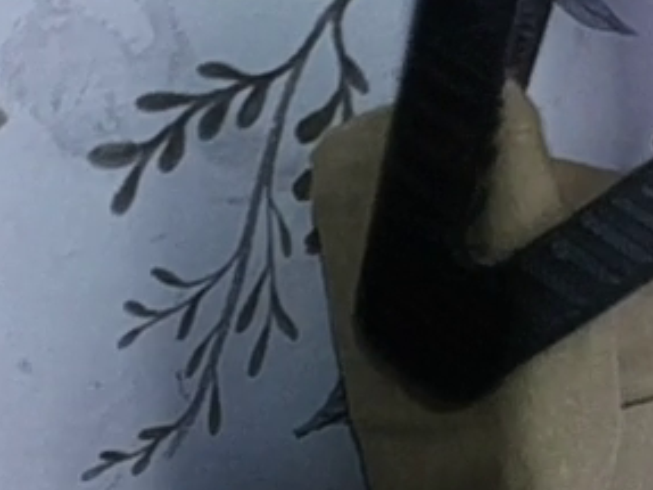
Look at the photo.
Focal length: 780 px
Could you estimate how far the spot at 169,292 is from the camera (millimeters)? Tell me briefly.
Around 90 millimeters.
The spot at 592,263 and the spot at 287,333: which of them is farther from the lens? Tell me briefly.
The spot at 287,333 sits farther back.
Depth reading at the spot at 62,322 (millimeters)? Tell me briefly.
Its depth is about 84 millimeters.
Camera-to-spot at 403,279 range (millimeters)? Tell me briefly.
80 millimeters from the camera.
